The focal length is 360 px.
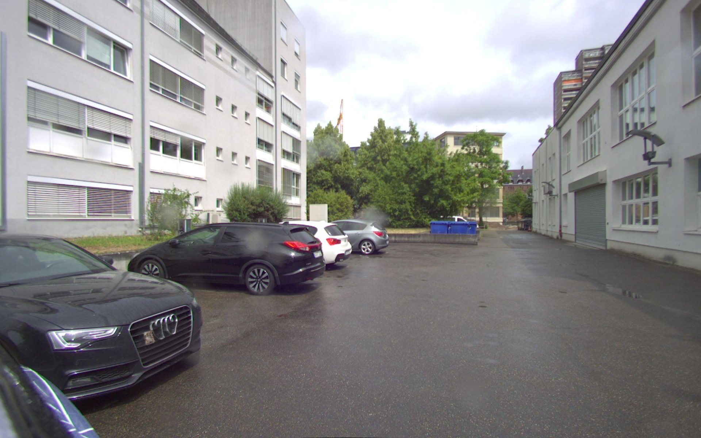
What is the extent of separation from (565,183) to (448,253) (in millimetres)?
15810

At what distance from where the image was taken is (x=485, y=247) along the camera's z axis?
61.0 feet

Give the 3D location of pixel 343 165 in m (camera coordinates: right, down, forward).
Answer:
(-0.16, -6.03, 43.62)

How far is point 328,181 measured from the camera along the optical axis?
4381cm

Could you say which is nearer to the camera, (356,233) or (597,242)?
(356,233)

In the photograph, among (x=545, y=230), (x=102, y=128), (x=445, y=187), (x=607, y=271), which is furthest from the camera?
(x=545, y=230)

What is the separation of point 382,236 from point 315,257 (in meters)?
8.01

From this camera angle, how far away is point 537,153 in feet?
130

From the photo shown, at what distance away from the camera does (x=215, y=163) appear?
21.9 metres

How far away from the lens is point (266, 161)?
92.4ft

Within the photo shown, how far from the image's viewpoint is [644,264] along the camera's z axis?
11285mm

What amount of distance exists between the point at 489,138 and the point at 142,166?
1974 inches

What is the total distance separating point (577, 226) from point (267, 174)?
22644 millimetres

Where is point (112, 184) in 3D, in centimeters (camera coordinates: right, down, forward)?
(-968, -134, 1514)

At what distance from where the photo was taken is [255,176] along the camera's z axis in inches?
1048

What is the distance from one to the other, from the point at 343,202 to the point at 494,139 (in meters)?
35.0

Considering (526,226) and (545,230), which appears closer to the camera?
(545,230)

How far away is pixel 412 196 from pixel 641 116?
15931 millimetres

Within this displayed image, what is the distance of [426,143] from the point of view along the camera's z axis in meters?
31.3

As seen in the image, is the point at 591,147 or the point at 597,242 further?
the point at 591,147

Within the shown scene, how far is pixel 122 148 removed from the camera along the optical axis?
51.5ft

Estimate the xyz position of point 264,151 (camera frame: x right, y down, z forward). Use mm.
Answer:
(-6253, -5000, 28198)

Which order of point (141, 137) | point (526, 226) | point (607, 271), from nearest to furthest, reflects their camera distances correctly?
point (607, 271), point (141, 137), point (526, 226)
